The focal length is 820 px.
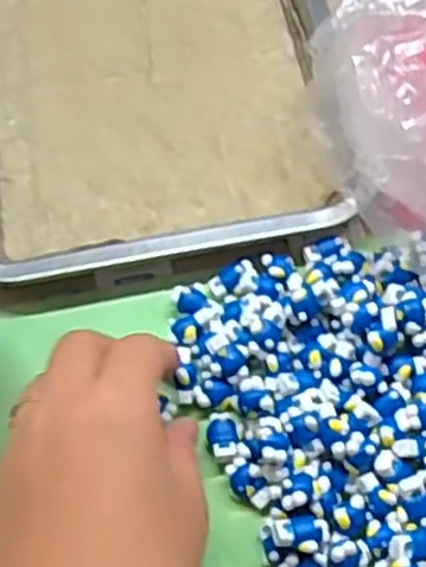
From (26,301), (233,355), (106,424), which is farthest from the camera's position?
(26,301)

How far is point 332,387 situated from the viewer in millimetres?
343

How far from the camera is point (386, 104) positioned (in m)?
0.335

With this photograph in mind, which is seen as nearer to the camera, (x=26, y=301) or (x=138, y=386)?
(x=138, y=386)

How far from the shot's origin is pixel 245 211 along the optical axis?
1.352 feet

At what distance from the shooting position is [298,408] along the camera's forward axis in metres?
0.334

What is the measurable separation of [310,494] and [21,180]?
0.751 feet

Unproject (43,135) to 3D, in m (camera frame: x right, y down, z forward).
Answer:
(-0.089, -0.076, 0.450)

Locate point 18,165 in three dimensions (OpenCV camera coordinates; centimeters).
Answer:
(-10.0, -6.0, 44.0)

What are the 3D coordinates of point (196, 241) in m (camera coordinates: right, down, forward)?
(-0.007, -0.018, 0.386)

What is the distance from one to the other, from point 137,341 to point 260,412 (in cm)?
6.5

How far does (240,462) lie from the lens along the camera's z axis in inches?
13.00

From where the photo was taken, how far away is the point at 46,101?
0.462m

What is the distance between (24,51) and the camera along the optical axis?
0.483 meters

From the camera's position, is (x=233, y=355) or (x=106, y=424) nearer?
(x=106, y=424)

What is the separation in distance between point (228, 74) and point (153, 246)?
0.432 feet

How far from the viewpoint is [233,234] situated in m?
0.386

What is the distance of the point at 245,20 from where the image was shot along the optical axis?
488 mm

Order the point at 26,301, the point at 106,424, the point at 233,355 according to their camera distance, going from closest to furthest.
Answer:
the point at 106,424 < the point at 233,355 < the point at 26,301

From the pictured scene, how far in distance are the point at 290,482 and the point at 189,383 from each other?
66 mm

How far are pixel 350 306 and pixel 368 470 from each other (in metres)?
0.073

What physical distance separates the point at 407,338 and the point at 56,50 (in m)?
0.266
